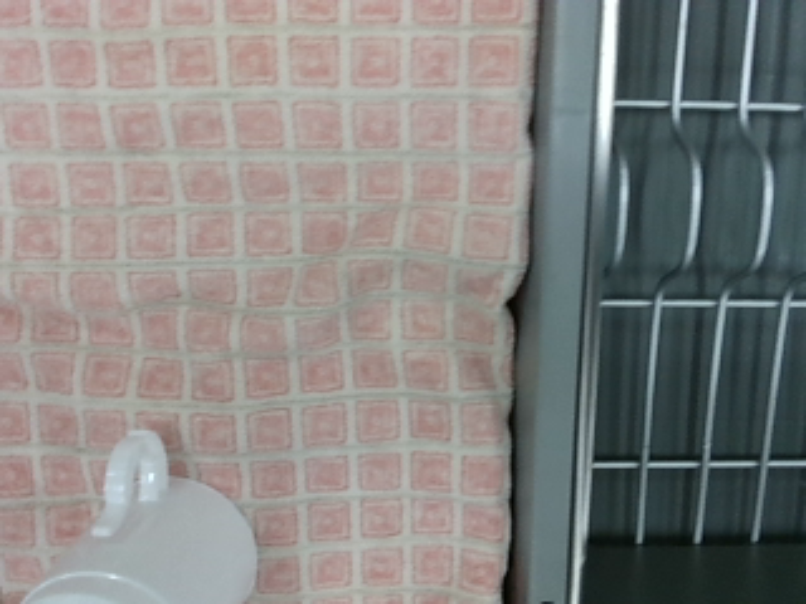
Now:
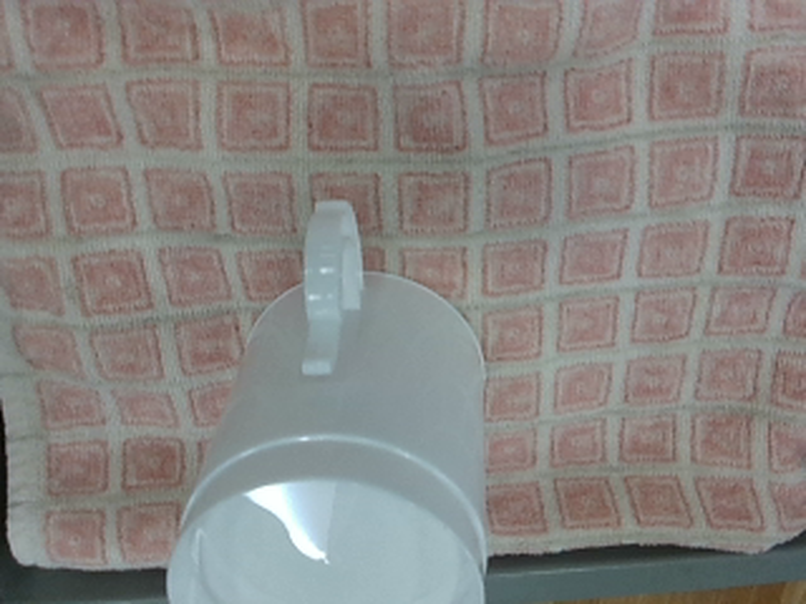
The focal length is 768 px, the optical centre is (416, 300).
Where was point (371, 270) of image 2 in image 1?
[177, 476]
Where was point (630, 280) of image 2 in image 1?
[355, 491]
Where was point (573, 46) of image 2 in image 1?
[296, 344]
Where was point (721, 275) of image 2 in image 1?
[414, 490]
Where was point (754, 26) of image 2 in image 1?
[405, 336]
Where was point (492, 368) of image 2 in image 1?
[262, 551]
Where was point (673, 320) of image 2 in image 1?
[388, 522]
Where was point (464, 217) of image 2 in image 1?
[233, 443]
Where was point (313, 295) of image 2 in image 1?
[109, 488]
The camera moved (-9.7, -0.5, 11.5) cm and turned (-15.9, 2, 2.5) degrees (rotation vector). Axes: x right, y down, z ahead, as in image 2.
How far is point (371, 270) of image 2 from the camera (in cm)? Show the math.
Match in image 1: (177, 476)
Lens distortion: small
Corrected for the turn = (177, 476) rotated by (15.9, -2, -2.5) degrees = (157, 271)
Disparity in x = 157 - 371 = -214 px
Pixels from centre = 157 - 416 = -259 px
Depth = (focal length · move right - pixels from centre · move ahead) / disparity = (768 · (-9.7) - (-259) · 11.5) / (-214) = (-7449.6 - (-2978.5)) / (-214) = -4471.1 / (-214) = 20.9 cm
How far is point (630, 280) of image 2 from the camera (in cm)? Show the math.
Match in image 1: (355, 491)
Lens distortion: small
Corrected for the turn = (355, 491) rotated by (15.9, -2, -2.5) degrees = (334, 277)
Disparity in x = 334 - 630 = -296 px
Pixels from centre = 334 - 416 = -82 px
Depth = (focal length · move right - pixels from centre · move ahead) / disparity = (768 · (-9.7) - (-82) · 11.5) / (-296) = (-7449.6 - (-943)) / (-296) = -6506.6 / (-296) = 22.0 cm
